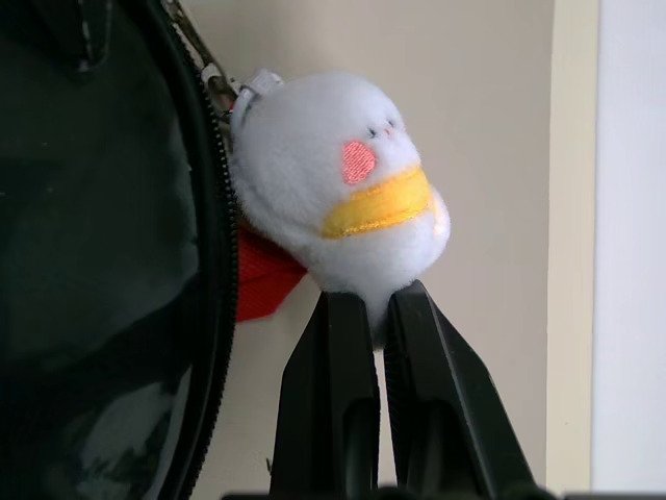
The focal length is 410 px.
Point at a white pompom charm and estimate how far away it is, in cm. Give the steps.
Pixel: (338, 199)
Edge pixels: (244, 89), (428, 267)
Span in pixels = sqrt((428 - 244)^2 + (267 - 89)^2) = 256 px
True span ≈ 5.5 cm
Distance = focal length * true span / span in pixels = 410 * 5.5 / 256 = 8.8 cm
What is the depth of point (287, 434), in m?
0.061
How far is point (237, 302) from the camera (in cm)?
10.0
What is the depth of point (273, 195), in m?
0.084
